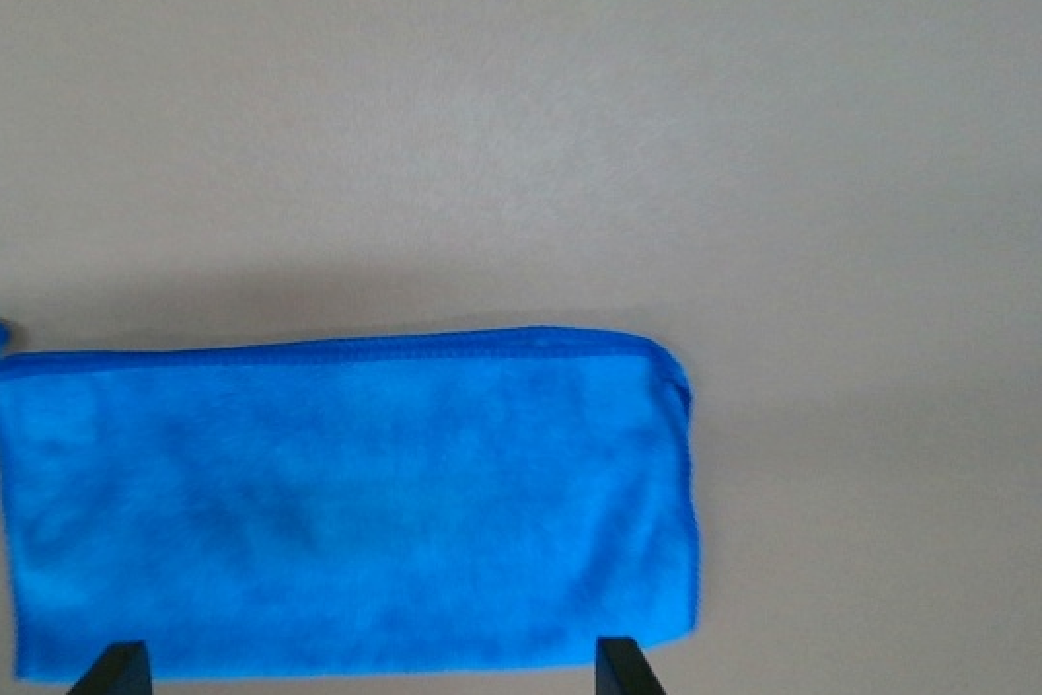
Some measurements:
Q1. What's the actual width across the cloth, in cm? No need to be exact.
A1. 14 centimetres

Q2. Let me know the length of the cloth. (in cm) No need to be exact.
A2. 29 centimetres

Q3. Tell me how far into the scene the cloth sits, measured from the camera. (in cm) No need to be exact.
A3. 31 centimetres

